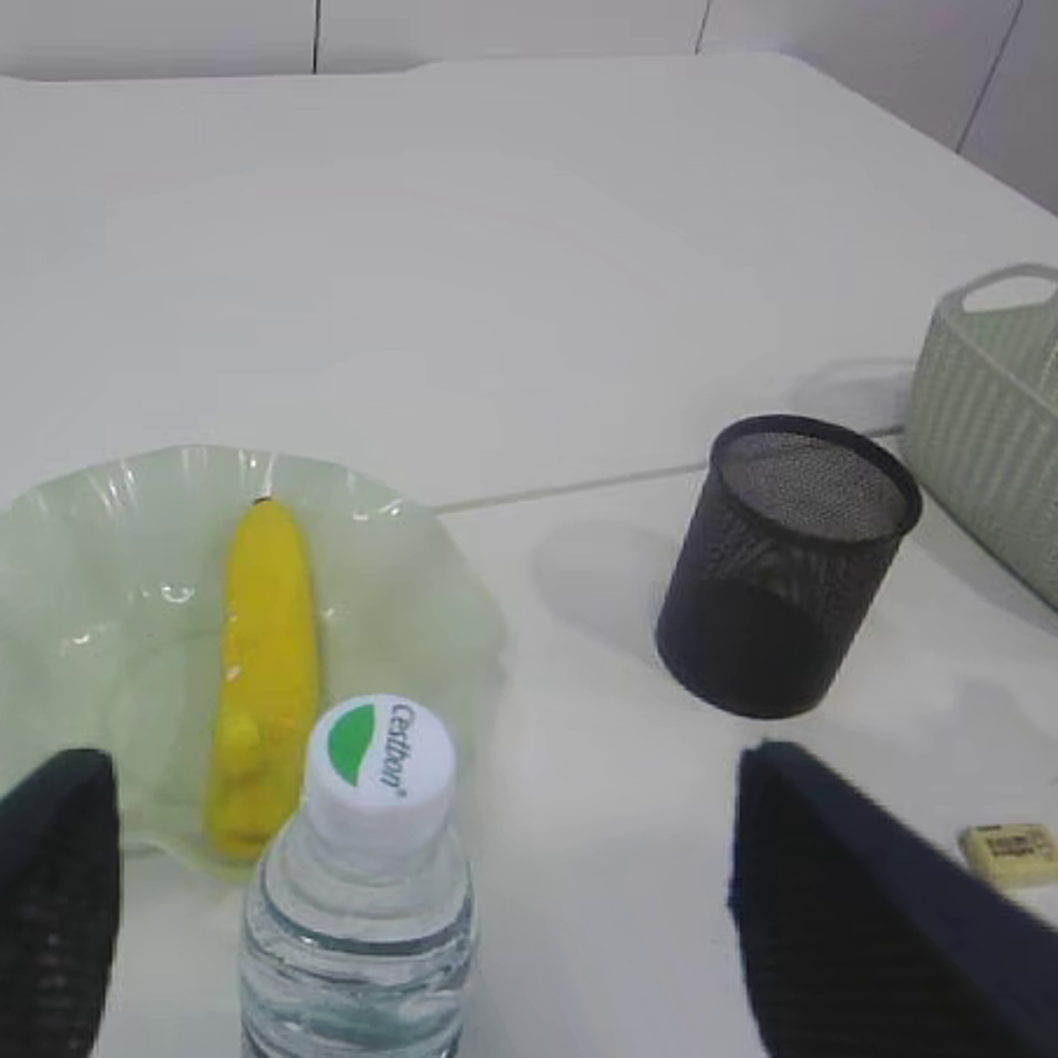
**Dragging the bottle at (361, 925) to the left in the image: toward the centre or away from the centre?**
Away from the centre

**If the camera had to dodge the basket at (1031, 403), which way should it dodge, left or right?**
Left

**A scanner reads this picture one horizontal line at a time, beginning with the bottom line. Which of the banana or the bottle at (361, 925) does it reach first?**
The bottle

**After mirroring the image top-to-bottom, is the banana on the left or right side?**
Left

**Which way should the basket at (1031, 403) slide to reach the farther side edge of the photo, left or right?**
Left

